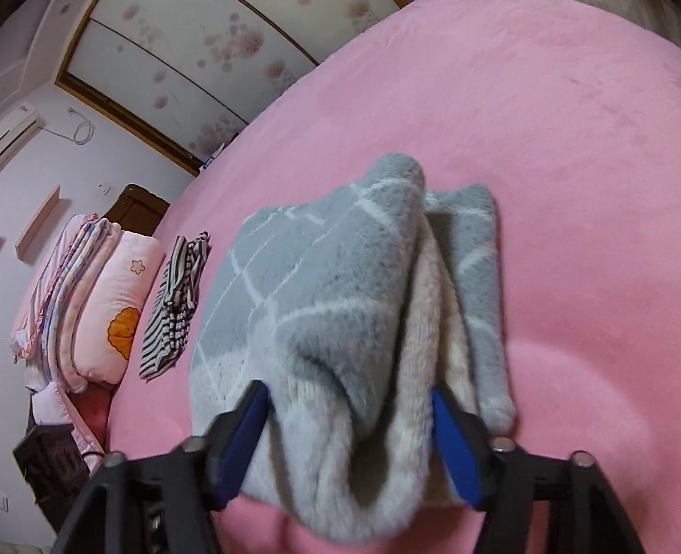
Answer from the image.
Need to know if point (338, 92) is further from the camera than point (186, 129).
no
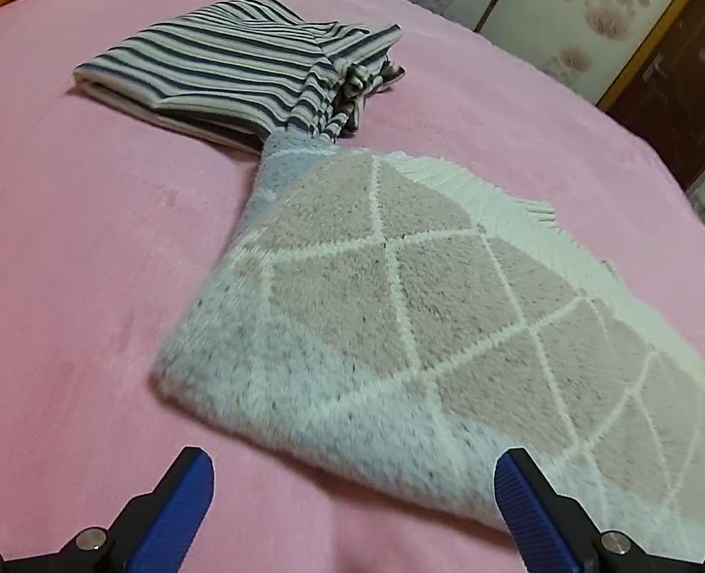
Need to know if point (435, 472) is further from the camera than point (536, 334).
no
